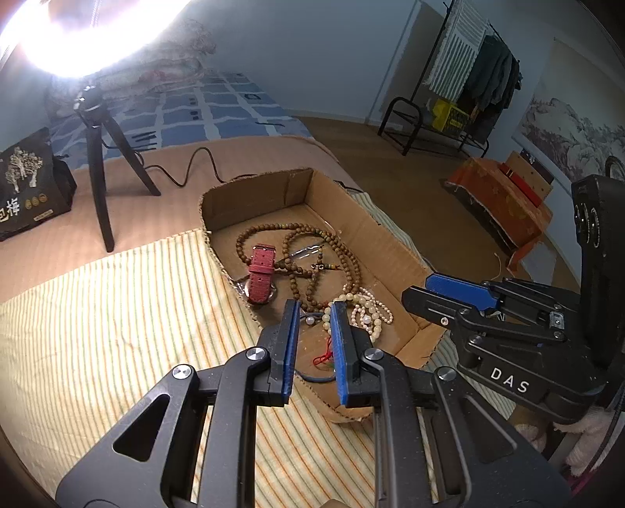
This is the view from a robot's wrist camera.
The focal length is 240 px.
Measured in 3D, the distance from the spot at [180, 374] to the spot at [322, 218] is 294 millimeters.
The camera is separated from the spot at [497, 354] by 71 millimeters.
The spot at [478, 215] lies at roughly 1275 millimeters from the camera.
